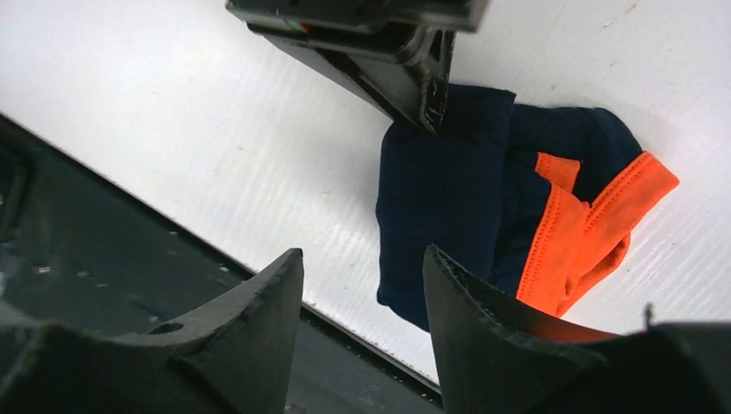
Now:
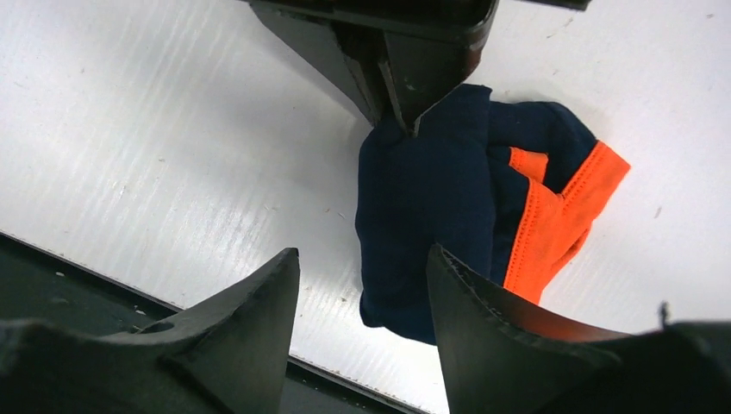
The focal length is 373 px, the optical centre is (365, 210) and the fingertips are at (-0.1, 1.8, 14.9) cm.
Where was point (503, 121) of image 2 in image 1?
[534, 125]
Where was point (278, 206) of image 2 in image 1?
[328, 190]
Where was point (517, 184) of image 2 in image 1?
[539, 189]
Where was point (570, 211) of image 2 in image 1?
[599, 223]
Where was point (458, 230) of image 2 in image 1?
[463, 229]
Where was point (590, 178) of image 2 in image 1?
[624, 191]
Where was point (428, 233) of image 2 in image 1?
[437, 229]
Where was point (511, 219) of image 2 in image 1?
[530, 223]
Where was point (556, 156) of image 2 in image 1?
[591, 164]
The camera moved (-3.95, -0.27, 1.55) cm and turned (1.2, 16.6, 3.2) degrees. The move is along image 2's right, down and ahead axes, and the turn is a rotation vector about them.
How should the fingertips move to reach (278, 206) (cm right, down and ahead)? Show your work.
In image 1: (328, 190)
Lens distortion: small
Without the rotation = (328, 190) rotated by (-1.2, -16.6, -3.2) degrees = (211, 202)
Parallax in x = 211 - 278 = -67 px
Pixels from centre = 211 - 365 = -154 px
Depth = (focal length * move right - pixels from centre * move ahead) / parallax = (373 * (-3.95) - (-154) * 1.55) / (-67) = (-1473.35 - (-238.7)) / (-67) = -1234.65 / (-67) = 18.4 cm
Right of the camera = (x - centre x) * depth / focal length = (278 - 365) * 18.4 / 373 = -4.3 cm
Down from the camera = (y - centre y) * depth / focal length = (206 - 210) * 18.4 / 373 = -0.2 cm
From the fingertips = (right, down, depth) - fingertips = (-4.3, -0.2, 18.4) - (-0.1, 1.8, 14.9) = (-4.2, -2.0, 3.5) cm
Between the fingers? no
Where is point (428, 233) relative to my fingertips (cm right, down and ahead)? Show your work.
In image 1: (437, 229)
Lens distortion: small
Without the rotation = (437, 229) rotated by (-1.2, -16.6, -3.2) degrees = (329, 236)
Parallax in x = 329 - 428 = -99 px
Pixels from centre = 329 - 365 = -36 px
Depth = (focal length * move right - pixels from centre * move ahead) / parallax = (373 * (-3.95) - (-36) * 1.55) / (-99) = (-1473.35 - (-55.8)) / (-99) = -1417.55 / (-99) = 14.3 cm
Right of the camera = (x - centre x) * depth / focal length = (428 - 365) * 14.3 / 373 = 2.4 cm
Down from the camera = (y - centre y) * depth / focal length = (233 - 210) * 14.3 / 373 = 0.9 cm
From the fingertips = (right, down, depth) - fingertips = (2.4, 0.9, 14.3) - (-0.1, 1.8, 14.9) = (2.5, -0.9, -0.6) cm
Between the fingers? maybe
